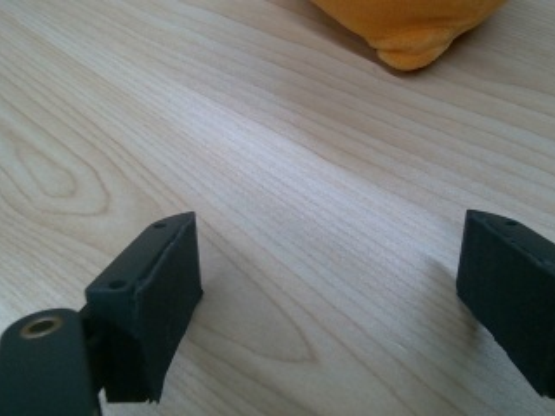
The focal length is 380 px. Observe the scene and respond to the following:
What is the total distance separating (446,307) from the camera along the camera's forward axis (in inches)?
4.07

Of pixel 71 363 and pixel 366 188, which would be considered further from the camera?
pixel 366 188

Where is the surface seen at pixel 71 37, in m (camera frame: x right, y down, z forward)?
(-0.090, -0.075, 0.169)

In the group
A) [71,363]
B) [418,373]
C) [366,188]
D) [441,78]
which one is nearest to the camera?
[71,363]

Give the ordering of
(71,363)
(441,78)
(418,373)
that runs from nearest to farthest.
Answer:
(71,363) → (418,373) → (441,78)

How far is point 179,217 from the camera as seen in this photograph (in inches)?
3.48

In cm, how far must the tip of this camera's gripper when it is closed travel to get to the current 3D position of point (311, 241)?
0.7

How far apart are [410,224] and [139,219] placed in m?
0.086

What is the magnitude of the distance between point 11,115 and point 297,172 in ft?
0.366

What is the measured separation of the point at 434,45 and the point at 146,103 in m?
0.110

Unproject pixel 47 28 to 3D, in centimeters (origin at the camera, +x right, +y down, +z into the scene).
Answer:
(-10.2, -8.0, 17.2)

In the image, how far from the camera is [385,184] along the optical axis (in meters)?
0.124

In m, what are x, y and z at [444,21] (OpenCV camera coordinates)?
(0.058, -0.065, 0.128)

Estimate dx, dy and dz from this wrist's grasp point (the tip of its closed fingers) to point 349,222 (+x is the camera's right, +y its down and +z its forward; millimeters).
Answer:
(8, -2, 6)

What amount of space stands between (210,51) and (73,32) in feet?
0.210

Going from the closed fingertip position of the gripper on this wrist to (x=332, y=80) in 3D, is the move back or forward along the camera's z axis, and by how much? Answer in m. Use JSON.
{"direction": "forward", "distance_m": 0.037}

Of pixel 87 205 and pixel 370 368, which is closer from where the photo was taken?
pixel 370 368

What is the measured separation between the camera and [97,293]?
0.199 feet

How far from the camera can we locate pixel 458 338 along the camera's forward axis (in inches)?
3.90

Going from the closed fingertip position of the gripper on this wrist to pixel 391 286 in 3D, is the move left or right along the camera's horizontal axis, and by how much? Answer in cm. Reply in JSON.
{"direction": "right", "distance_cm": 1.8}

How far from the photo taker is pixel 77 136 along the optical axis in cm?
14.1

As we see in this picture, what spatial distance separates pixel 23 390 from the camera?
4.7cm

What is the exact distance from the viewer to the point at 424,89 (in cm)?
14.5

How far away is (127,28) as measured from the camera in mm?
170

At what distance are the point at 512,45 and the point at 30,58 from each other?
0.672ft

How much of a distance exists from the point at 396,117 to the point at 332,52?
0.138 feet

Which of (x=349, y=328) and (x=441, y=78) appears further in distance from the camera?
(x=441, y=78)
